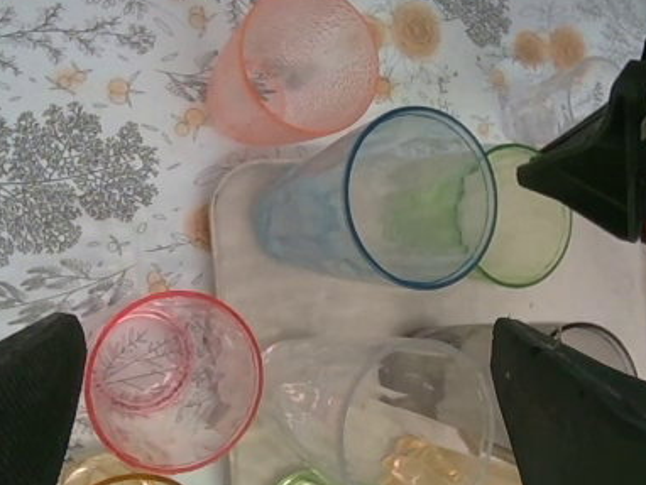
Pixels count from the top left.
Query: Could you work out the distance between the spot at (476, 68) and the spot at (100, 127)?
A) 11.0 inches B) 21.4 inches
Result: A
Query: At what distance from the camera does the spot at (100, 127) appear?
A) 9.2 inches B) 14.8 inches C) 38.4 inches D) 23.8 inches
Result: B
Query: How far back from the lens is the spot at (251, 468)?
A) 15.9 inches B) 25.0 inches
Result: A
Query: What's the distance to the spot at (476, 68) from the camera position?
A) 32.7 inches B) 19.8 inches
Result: B
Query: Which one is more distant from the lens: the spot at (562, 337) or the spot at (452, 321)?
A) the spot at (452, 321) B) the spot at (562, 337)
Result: A
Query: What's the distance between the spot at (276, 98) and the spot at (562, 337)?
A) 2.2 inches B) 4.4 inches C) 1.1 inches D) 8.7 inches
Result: D
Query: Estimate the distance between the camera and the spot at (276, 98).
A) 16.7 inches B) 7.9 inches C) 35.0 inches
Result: A
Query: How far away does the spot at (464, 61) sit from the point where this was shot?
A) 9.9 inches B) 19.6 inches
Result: B
